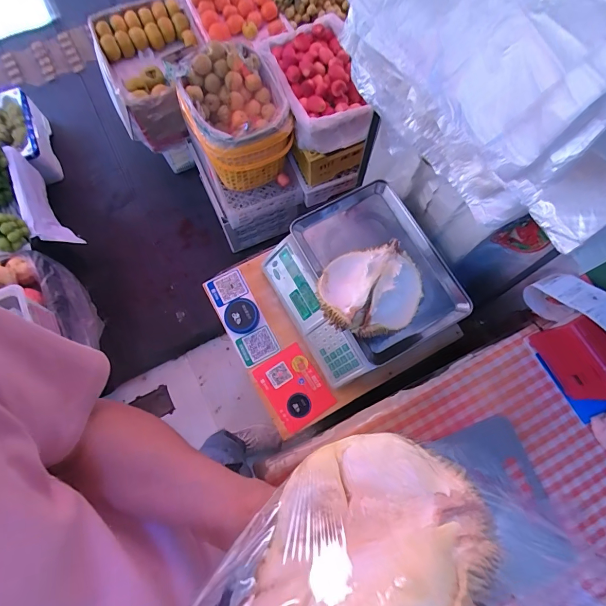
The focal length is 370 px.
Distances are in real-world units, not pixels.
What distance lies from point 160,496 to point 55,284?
1.16m

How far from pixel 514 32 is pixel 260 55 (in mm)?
978

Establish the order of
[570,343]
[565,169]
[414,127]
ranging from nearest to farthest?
[565,169]
[414,127]
[570,343]

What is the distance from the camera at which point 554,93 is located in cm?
30.3

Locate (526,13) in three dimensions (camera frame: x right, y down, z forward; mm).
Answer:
(180, -233, 296)

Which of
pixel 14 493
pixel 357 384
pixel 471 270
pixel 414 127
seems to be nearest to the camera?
pixel 14 493

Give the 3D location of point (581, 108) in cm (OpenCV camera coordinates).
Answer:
(22.2, -15.5, 29.2)

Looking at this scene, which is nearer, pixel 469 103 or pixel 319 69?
pixel 469 103

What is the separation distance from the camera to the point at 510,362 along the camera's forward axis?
0.65m

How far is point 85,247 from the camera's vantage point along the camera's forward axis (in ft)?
4.75

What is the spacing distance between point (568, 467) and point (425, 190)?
0.55m

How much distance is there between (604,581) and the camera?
0.55m

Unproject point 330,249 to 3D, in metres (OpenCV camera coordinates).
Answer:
(0.057, -0.111, 0.760)

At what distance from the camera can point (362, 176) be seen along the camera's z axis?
878 mm

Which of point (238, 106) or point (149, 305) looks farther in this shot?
point (149, 305)

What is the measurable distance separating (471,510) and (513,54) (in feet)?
1.19

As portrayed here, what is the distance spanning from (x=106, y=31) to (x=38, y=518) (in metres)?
1.84

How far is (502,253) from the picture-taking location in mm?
775

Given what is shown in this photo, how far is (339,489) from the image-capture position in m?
0.27

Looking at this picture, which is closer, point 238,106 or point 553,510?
point 553,510

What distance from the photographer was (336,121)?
1.06 m

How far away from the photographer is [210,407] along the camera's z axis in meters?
1.46

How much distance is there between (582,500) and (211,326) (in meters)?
1.23
